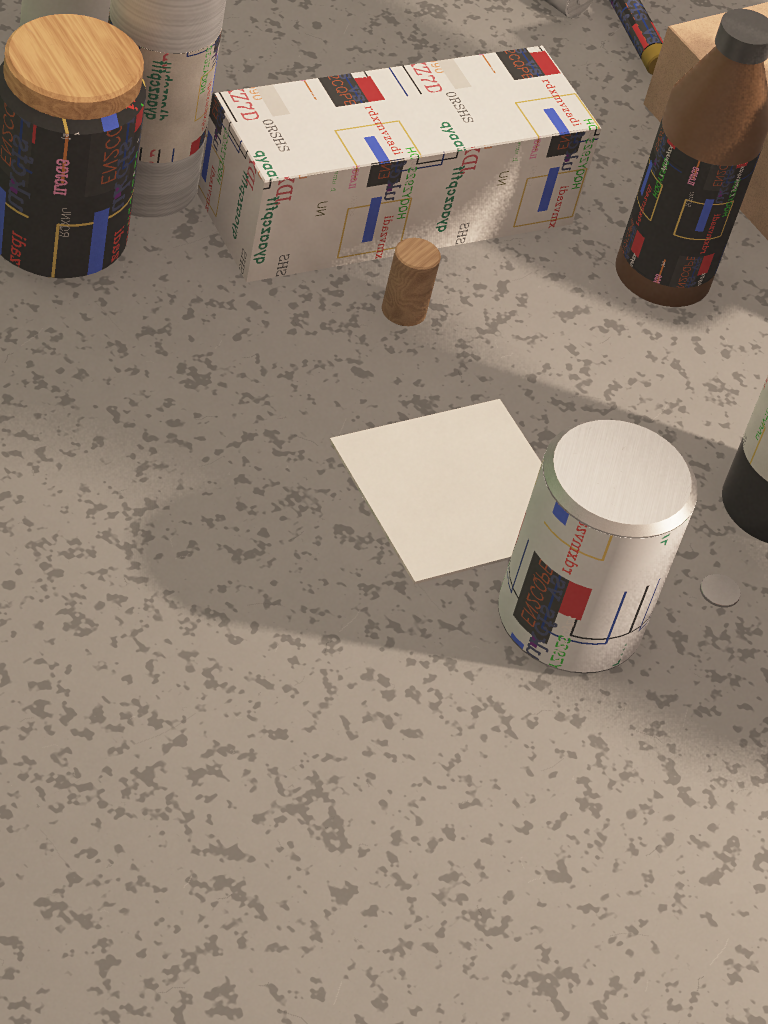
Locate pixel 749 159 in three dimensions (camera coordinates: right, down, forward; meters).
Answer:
(0.197, -0.190, 1.328)

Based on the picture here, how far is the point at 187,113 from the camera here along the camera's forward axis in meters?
1.326

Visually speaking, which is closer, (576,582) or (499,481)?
(576,582)

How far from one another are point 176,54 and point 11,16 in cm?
22.0

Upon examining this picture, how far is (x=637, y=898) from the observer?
1.126 m

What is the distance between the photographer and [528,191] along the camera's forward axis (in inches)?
54.86

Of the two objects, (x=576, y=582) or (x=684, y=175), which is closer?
(x=576, y=582)

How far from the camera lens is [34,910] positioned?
106.7 cm

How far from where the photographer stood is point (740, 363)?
1.378 meters

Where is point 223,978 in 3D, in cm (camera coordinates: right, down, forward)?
(-6.9, 20.0, 106.0)

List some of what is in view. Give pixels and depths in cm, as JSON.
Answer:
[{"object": "box", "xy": [394, 160], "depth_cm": 132.8}, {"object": "coin", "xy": [720, 590], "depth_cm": 125.8}]

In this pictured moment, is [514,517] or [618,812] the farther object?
[514,517]

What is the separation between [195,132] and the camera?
52.86 inches

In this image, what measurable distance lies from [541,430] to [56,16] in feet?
1.092

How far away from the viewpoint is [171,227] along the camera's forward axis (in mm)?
1372

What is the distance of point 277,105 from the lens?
134.2cm

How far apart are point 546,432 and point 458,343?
76mm

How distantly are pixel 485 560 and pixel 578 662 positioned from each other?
0.080 metres
